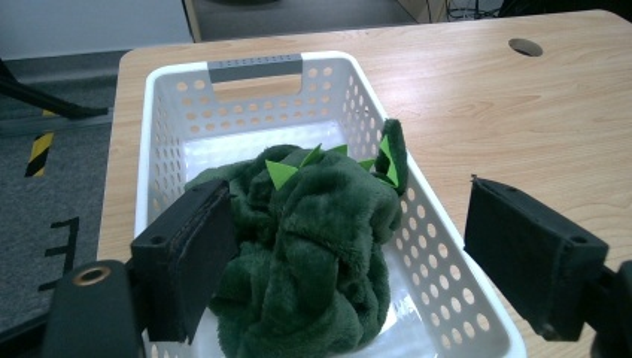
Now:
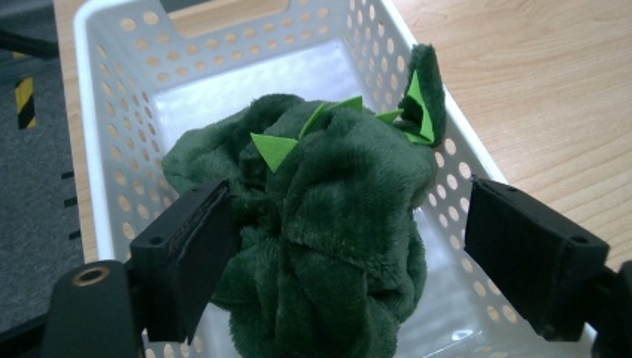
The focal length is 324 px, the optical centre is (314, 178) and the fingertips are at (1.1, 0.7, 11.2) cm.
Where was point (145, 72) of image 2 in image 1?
[182, 123]
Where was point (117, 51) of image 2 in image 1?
[168, 104]
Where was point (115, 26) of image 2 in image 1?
[173, 86]
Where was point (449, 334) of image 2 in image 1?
out of view
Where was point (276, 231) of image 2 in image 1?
[271, 242]
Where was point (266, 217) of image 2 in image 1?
[264, 230]
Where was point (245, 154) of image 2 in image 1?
[256, 179]
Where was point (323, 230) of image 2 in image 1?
[310, 221]
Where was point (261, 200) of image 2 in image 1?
[262, 217]
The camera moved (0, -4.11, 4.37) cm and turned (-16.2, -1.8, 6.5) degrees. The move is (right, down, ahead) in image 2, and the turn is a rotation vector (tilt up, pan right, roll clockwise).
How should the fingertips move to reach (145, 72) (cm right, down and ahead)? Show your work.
Match in image 1: (182, 123)
Lens distortion: small
Corrected for the turn = (182, 123) rotated by (16.2, 1.8, -6.5) degrees = (172, 40)
Parallax in y = 40 - 72 = -32 px
Pixels from centre = 40 - 178 = -138 px
Depth = (focal length × move down - pixels from centre × move ahead) / parallax = (324 × (-4.11) - (-138) × 4.37) / (-32) = (-1331.64 - (-603.06)) / (-32) = -728.58 / (-32) = 22.8 cm
Right of the camera ≈ -12.1 cm
Down from the camera ≈ -7.5 cm
From the fingertips = (right, down, depth) - fingertips = (-12.1, -7.5, 22.8) - (1.1, 0.7, 11.2) = (-13.2, -8.2, 11.6) cm
Between the fingers? no
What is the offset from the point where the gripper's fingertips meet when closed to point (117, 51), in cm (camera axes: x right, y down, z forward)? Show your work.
Match in image 1: (168, 104)
Lens distortion: small
Corrected for the turn = (168, 104) rotated by (16.2, 1.8, -6.5) degrees = (152, 19)
Parallax in x = 152 - 117 = 35 px
Pixels from centre = 152 - 314 = -162 px
Depth = (focal length × move right - pixels from centre × move ahead) / parallax = (324 × 0 - (-162) × 4.37) / 35 = (0 - (-707.94)) / 35 = 707.94 / 35 = 20.2 cm
Right of the camera ≈ -12.5 cm
Down from the camera ≈ -8.0 cm
From the fingertips = (right, down, depth) - fingertips = (-12.5, -8.0, 20.2) - (1.1, 0.7, 11.2) = (-13.6, -8.7, 9.0) cm
Between the fingers? no
